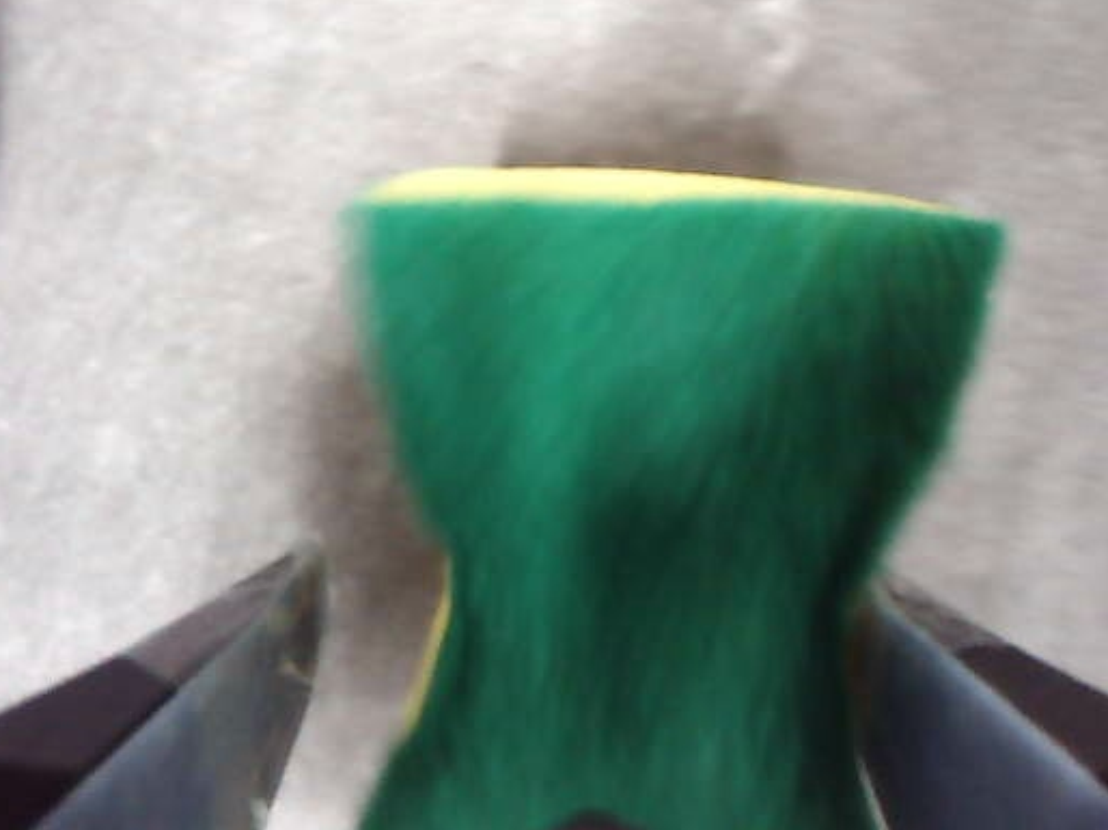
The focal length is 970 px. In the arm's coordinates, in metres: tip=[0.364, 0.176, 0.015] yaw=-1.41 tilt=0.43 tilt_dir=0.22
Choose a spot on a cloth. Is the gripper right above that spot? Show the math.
Cloth: at (669, 516)
Going straight down, the gripper lands at: (576, 568)
Gap right in the image ~ 0.010 m
Gap up in the image ~ 0.011 m
Image right, in the arm's axes = (cos(yaw), sin(yaw)) = (cos(-1.41), sin(-1.41)) = (0.160, -0.987)
Image up, in the arm's axes = (-sin(yaw), cos(yaw)) = (0.987, 0.160)
Move = gap right * image right + gap up * image up = 0.010 * (0.160, -0.987) + 0.011 * (0.987, 0.160) = (0.012, -0.008) m
New position = tip + move = (0.364, 0.176) + (0.012, -0.008) = (0.376, 0.168) m
Distance to move = sqrt(0.012**2 + (-0.008)**2) = 0.014 m
Lined up (within 0.02 m)? 0.014 < 0.02, so yes
